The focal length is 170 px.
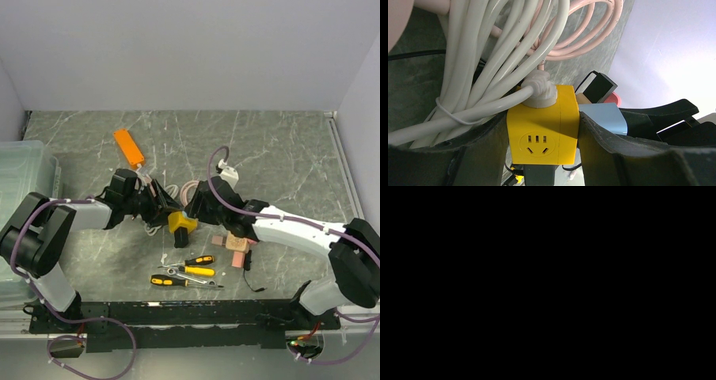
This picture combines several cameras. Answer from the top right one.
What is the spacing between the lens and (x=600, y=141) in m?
0.08

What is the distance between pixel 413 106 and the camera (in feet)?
0.33

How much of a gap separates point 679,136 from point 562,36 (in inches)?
7.25

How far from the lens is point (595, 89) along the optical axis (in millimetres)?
293

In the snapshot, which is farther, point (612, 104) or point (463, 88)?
point (612, 104)

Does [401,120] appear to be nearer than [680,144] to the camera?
Yes

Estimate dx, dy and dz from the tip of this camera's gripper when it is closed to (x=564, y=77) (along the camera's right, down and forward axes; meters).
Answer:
(0.029, -0.047, 0.136)

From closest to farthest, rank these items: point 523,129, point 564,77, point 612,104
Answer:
point 523,129
point 612,104
point 564,77

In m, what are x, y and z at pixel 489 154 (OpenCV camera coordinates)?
(-0.036, 0.035, 0.096)

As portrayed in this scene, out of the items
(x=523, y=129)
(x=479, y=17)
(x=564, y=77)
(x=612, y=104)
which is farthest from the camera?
(x=564, y=77)

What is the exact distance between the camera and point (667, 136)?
200 mm

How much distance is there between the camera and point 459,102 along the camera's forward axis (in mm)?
94

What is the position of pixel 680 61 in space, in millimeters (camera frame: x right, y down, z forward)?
(439, -110, 562)

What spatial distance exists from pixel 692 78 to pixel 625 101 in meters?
0.24

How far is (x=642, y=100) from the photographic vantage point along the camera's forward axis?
67.6 cm

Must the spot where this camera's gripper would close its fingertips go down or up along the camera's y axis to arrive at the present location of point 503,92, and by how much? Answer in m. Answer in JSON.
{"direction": "up", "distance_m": 0.018}

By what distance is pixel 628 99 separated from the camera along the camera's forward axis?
27.79 inches

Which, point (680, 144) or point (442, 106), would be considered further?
point (680, 144)

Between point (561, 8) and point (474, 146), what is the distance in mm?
94

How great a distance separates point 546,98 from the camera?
133mm

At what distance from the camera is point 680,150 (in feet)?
0.11

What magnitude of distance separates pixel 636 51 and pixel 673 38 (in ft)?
0.38

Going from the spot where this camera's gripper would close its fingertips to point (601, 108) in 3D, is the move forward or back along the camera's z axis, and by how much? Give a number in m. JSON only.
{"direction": "forward", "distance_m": 0.023}

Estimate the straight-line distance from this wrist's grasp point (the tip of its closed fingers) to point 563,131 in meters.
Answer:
0.03

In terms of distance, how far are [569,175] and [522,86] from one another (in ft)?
3.12

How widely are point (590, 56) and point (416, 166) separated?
1.156 ft

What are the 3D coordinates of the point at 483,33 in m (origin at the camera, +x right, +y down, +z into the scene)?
(-0.039, -0.035, 0.095)
